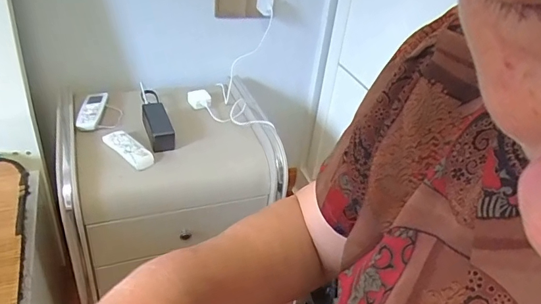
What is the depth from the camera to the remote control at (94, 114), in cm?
105.3
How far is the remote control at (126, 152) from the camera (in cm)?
95.9
